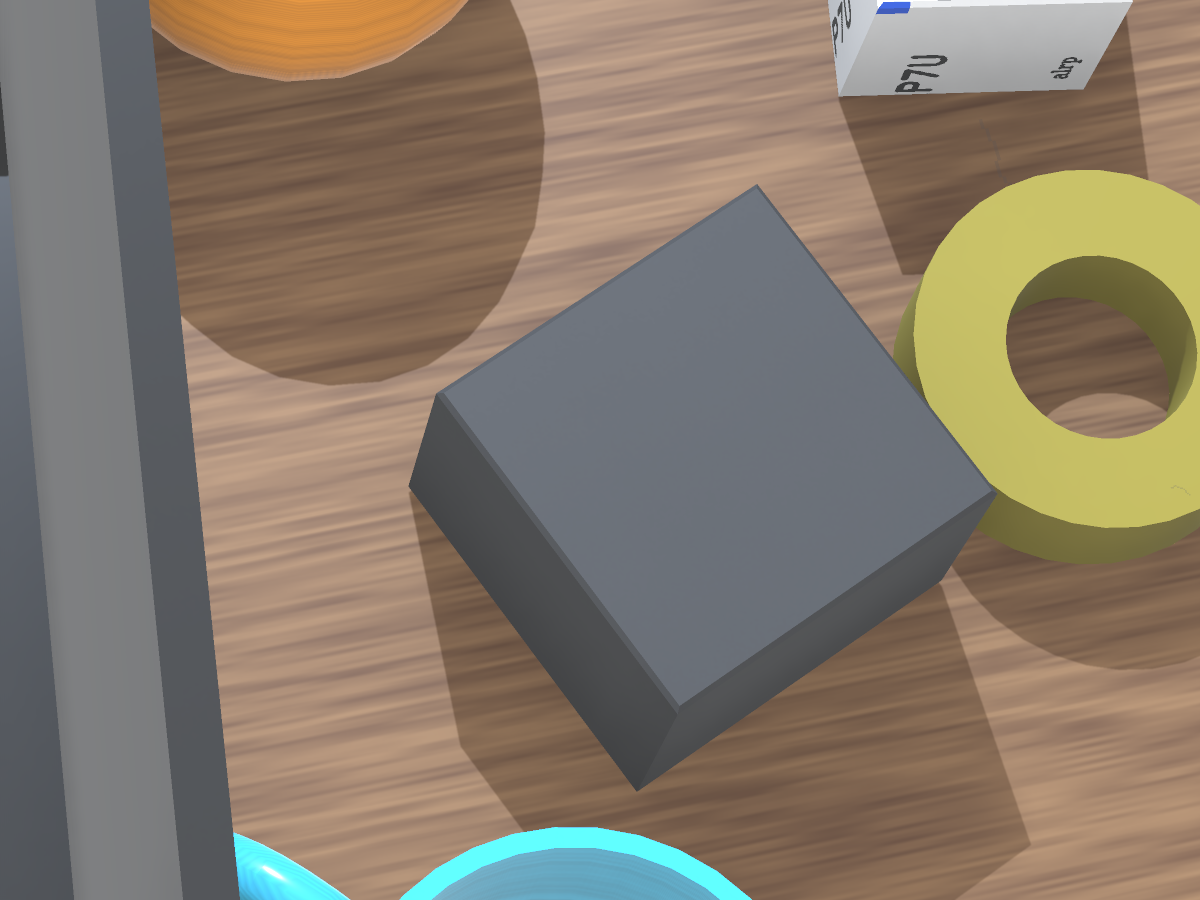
Would you say the box located at [696, 485] lies more than 1 metre from where the camera is? True or false?
Answer:
false
what is distance of pixel [357, 527] to the camera
[metres] No need to be exact. Number only.
Answer:
0.80
In this picture, how far from the camera is pixel [168, 101], in metres? No need to be exact. Number only.
Answer:
0.82
